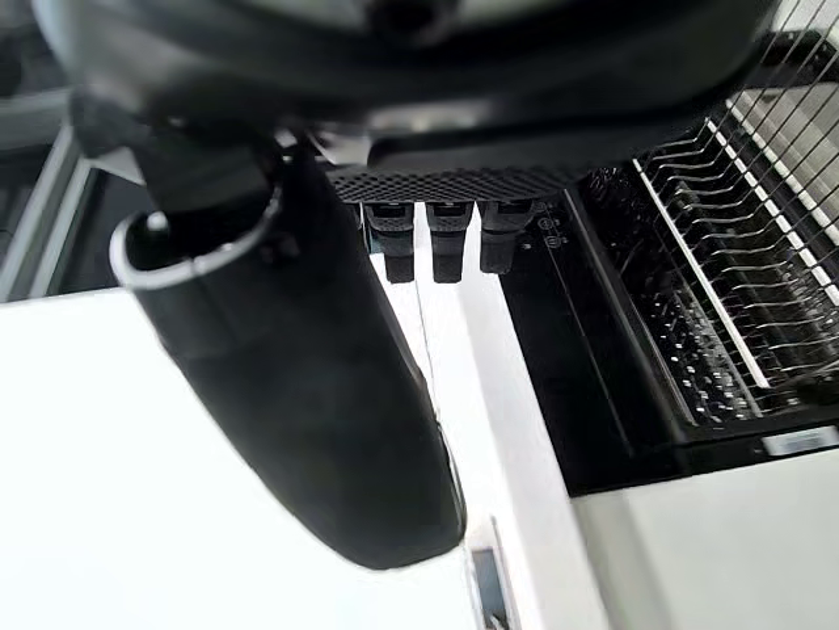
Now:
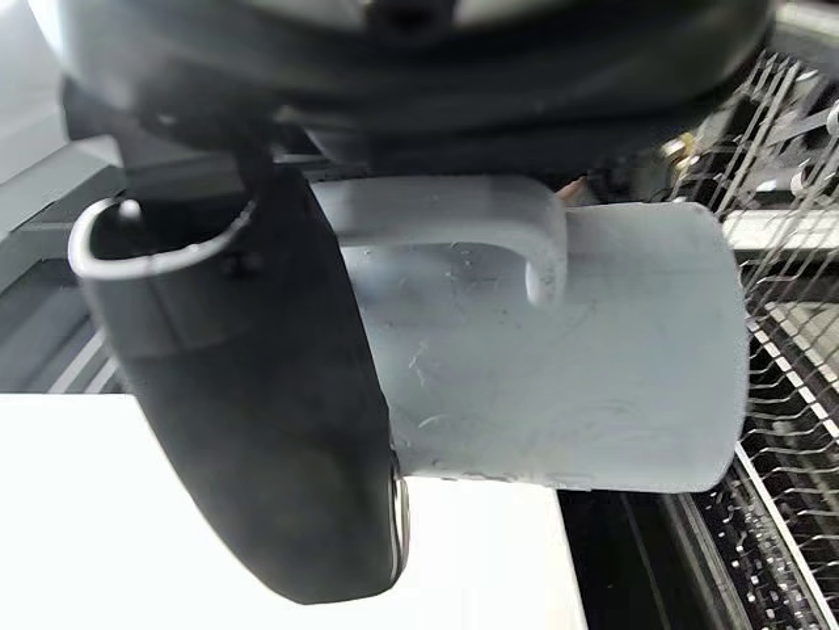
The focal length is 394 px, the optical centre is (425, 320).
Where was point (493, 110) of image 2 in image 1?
on the gripper
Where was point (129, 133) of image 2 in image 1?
on the gripper
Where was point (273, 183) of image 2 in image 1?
on the gripper
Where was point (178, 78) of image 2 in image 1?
on the gripper
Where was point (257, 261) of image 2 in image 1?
on the gripper
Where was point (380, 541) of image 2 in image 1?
on the gripper
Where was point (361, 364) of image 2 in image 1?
on the gripper
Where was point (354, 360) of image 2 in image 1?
on the gripper
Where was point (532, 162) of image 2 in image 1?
on the gripper
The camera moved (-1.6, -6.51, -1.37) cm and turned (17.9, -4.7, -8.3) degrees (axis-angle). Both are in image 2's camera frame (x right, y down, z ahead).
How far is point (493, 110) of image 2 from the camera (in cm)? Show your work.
In image 1: it moves with the camera, so can't triangulate
Depth by eye ≈ 4.7 cm
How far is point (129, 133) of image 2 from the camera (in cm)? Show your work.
In image 1: it moves with the camera, so can't triangulate
Depth by eye ≈ 4.6 cm
